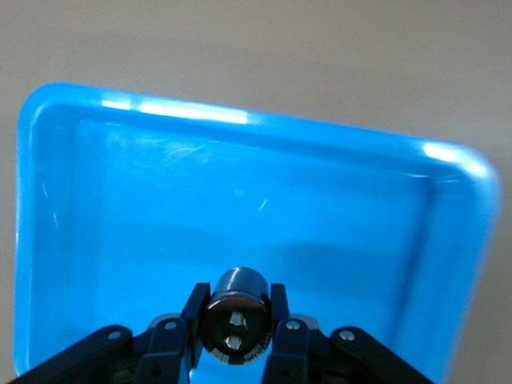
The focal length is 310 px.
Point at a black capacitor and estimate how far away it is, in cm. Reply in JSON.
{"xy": [238, 298], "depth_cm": 13.1}
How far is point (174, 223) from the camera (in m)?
0.250
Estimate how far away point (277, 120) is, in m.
0.197
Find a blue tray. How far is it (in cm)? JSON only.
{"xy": [145, 201], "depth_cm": 24.9}
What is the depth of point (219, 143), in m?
0.235
